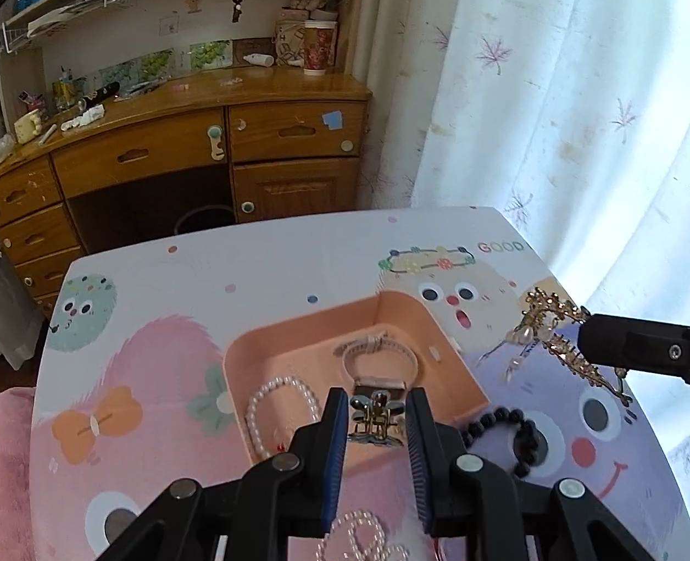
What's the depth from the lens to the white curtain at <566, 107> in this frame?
From the viewpoint of this photo, the white curtain at <566, 107> is 31.6 cm away.
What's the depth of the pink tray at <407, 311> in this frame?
From the viewpoint of this photo, the pink tray at <407, 311> is 30.4 cm away.
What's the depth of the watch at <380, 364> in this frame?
From the viewpoint of this photo, the watch at <380, 364> is 29.8 cm away.
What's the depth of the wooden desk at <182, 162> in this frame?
From the viewpoint of this photo, the wooden desk at <182, 162> is 73.4 cm away.
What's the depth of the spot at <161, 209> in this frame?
From the viewpoint of this photo, the spot at <161, 209> is 110.2 cm away.
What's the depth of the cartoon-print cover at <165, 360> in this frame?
From the viewpoint of this photo, the cartoon-print cover at <165, 360> is 28.4 cm away.
